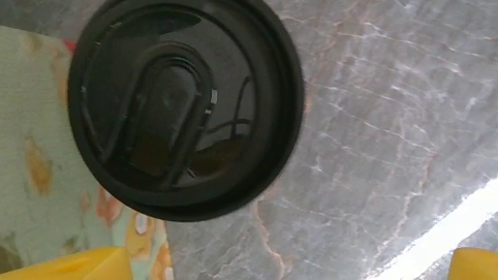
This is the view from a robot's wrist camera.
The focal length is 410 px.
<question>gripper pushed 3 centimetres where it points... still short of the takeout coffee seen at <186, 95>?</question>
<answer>Yes.</answer>
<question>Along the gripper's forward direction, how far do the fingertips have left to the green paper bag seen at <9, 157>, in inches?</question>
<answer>About 2.0 inches.</answer>
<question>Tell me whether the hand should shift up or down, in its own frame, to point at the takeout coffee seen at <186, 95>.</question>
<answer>Up.</answer>
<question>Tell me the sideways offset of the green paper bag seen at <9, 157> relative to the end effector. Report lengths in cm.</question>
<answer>Left: 9.9 centimetres.</answer>
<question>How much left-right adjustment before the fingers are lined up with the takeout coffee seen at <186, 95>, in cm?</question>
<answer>Left: 3.3 centimetres.</answer>
